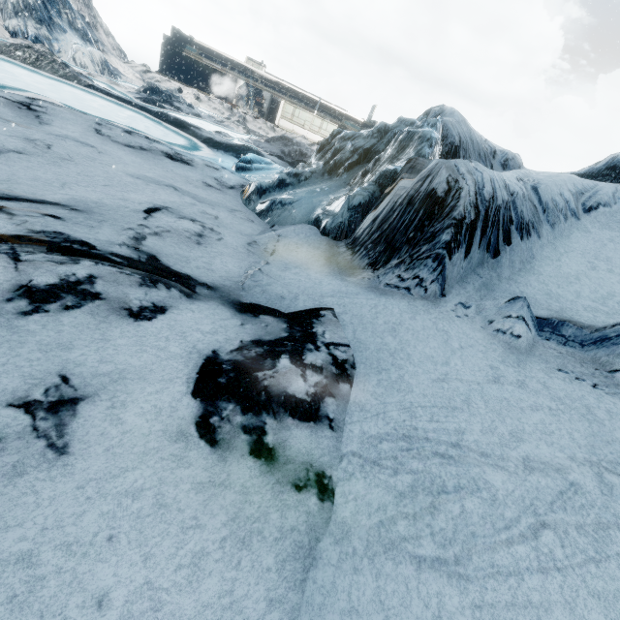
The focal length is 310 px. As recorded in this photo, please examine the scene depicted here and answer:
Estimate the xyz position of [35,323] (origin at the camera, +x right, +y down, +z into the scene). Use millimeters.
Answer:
(-2644, 126, 2984)

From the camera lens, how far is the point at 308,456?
2.95 m

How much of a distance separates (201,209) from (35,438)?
268 inches

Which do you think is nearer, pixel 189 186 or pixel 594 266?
pixel 594 266

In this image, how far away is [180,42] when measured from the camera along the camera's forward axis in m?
34.8

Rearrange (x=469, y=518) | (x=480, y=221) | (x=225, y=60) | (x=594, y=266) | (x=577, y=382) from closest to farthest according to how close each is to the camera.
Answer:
(x=469, y=518) < (x=577, y=382) < (x=480, y=221) < (x=594, y=266) < (x=225, y=60)

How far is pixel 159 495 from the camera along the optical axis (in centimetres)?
236

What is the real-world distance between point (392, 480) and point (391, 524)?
1.21 ft

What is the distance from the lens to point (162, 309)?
388 centimetres

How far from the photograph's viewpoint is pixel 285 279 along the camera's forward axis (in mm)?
5957

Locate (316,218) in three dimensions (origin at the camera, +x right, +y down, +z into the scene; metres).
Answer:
(0.17, -2.51, 8.52)

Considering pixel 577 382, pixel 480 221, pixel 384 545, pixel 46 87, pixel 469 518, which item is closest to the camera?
pixel 384 545

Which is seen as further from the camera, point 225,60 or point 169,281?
point 225,60

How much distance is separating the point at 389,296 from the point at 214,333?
121 inches

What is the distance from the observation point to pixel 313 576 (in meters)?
2.25

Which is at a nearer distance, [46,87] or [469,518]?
[469,518]

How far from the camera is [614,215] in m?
8.02

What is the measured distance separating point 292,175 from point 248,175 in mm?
3735

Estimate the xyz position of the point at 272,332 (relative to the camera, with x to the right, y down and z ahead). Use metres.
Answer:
(-0.50, 0.31, 4.18)

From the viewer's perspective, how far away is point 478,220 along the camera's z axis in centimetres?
570

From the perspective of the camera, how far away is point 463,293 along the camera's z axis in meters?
5.46

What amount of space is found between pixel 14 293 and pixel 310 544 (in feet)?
11.9

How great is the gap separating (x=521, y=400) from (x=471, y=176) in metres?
4.26
